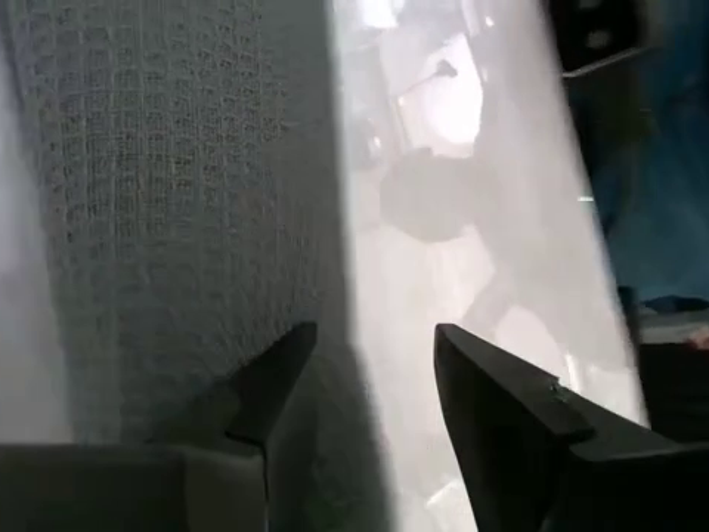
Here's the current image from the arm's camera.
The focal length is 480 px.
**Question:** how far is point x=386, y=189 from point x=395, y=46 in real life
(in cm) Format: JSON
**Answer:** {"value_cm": 5.5}

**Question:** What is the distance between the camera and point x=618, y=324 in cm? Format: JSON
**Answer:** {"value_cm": 26.5}

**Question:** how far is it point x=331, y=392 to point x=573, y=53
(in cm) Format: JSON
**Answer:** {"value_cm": 20.7}

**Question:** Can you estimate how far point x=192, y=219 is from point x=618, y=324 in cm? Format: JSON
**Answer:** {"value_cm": 24.3}

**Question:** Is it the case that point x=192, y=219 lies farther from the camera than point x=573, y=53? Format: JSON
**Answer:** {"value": false}

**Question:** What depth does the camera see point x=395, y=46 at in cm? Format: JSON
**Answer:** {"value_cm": 17.5}

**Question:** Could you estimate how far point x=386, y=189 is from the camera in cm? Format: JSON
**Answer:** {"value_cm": 16.4}

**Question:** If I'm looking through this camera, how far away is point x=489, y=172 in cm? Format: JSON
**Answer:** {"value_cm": 20.4}

